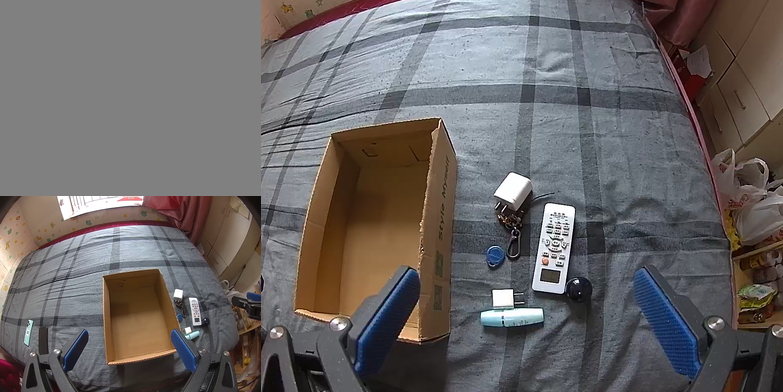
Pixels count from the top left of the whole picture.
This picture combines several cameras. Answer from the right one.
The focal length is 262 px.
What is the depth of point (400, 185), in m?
0.430
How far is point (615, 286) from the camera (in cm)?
35.6
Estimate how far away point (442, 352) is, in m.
0.315
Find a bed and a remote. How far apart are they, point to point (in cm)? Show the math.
Bed: pixel (576, 89), depth ~ 52.2 cm
Remote: pixel (554, 248), depth ~ 37.5 cm
Difference in the image plane ~ 30.8 cm
Depth difference = 52.2 - 37.5 = 14.7 cm
Total distance = sqrt(difference in the image plane**2 + depth difference**2) = sqrt(30.8**2 + 14.7**2) = 34.1 cm
